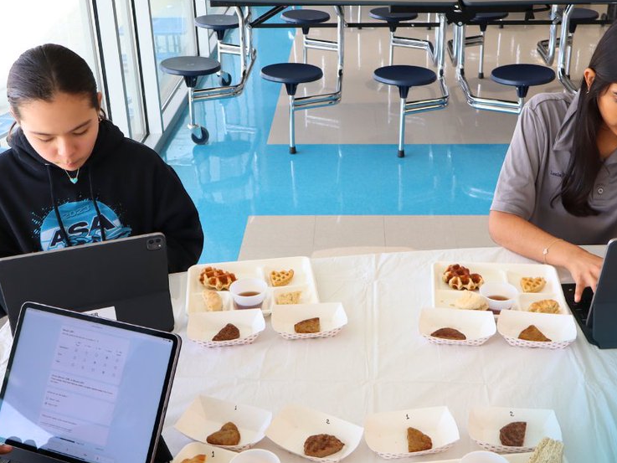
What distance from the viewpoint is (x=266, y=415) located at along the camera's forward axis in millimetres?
1386

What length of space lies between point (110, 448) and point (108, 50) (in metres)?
3.25

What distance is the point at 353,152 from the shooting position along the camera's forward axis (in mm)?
4654

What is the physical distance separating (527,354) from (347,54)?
5285 millimetres

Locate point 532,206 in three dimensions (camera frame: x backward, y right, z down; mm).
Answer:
(-2068, 619, -70)

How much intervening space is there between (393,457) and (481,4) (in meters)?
3.66

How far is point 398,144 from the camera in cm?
479

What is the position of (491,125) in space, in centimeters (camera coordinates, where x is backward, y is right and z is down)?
(-511, 124, -72)

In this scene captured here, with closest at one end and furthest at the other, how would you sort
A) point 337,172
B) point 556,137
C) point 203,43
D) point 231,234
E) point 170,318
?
point 170,318, point 556,137, point 231,234, point 337,172, point 203,43

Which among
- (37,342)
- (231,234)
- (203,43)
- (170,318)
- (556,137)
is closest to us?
(37,342)

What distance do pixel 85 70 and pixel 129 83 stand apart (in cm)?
284

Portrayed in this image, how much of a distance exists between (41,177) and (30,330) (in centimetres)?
75

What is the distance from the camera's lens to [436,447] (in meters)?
1.30

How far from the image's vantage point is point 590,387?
57.1 inches

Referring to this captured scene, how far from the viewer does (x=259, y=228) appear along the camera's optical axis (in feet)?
12.2

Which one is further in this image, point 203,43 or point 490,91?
point 203,43

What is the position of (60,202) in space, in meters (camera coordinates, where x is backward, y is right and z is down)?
(-1.96, -0.63, -0.07)

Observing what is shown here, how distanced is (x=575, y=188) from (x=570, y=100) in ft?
0.80

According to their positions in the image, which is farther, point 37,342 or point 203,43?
point 203,43

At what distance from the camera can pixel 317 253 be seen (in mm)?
2167

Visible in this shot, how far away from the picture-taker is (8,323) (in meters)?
1.66

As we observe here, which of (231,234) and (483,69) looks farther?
(483,69)

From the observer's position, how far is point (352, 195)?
13.5 ft
